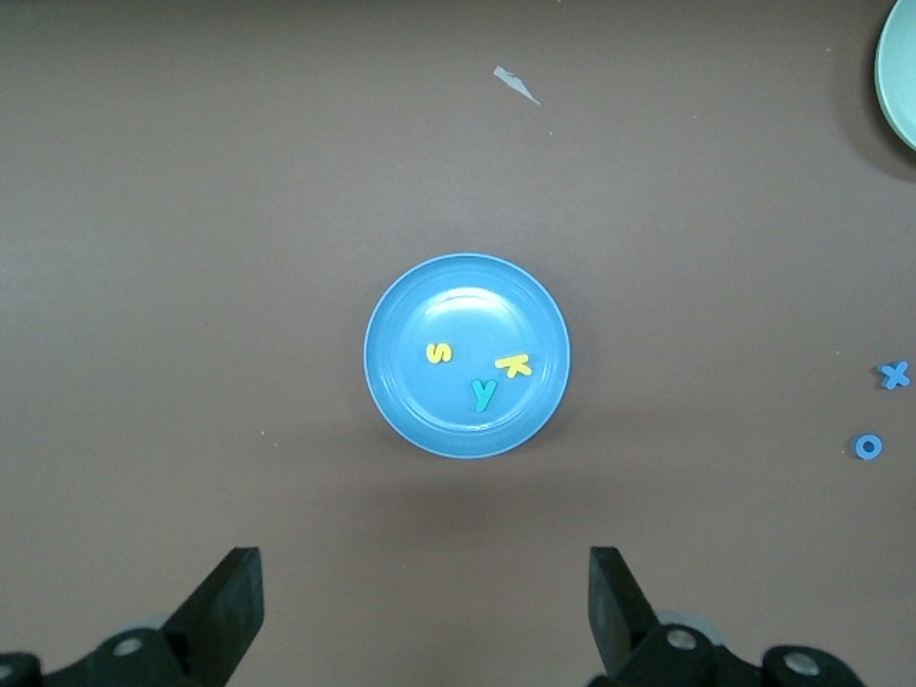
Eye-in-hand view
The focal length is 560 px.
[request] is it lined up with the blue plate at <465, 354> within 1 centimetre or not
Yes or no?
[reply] no
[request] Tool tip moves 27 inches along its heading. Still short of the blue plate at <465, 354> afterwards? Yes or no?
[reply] no
